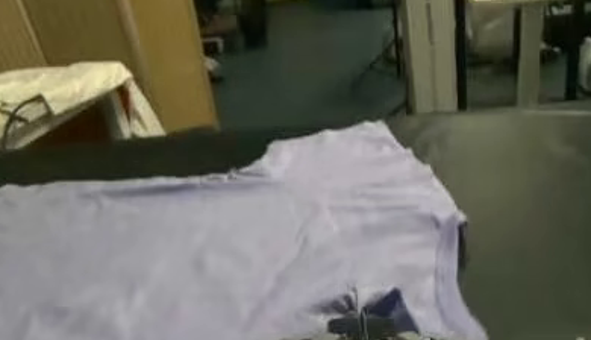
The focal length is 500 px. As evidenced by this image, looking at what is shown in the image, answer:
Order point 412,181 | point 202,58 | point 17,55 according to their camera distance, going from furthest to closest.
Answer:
point 202,58
point 17,55
point 412,181

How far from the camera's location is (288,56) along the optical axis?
4493 mm

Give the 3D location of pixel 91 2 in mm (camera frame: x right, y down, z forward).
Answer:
(-865, -711, 2261)

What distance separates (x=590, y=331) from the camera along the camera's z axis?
0.29 meters

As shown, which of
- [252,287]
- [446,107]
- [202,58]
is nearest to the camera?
[252,287]

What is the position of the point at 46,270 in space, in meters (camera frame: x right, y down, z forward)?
(-0.226, 0.093, 0.467)

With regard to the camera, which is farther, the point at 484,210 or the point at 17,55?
the point at 17,55

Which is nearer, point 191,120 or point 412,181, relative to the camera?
point 412,181

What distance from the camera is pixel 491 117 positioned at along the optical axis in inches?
23.80

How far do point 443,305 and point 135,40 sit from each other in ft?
7.39

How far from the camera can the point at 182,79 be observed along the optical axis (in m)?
2.73

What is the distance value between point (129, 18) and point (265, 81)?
173.2 centimetres

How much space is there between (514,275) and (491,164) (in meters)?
0.18

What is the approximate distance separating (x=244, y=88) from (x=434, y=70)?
266.9 centimetres

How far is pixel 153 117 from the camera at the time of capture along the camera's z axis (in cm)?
145.4

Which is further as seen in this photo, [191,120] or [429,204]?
[191,120]

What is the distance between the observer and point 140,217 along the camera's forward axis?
1.738 feet

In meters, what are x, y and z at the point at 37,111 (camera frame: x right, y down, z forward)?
(-0.524, -0.117, 1.072)

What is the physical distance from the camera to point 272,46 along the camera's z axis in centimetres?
497.1

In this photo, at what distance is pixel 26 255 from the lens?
50.1 cm

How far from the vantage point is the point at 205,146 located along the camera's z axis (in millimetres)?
686

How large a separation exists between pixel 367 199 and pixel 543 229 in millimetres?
158

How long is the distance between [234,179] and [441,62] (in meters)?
0.91
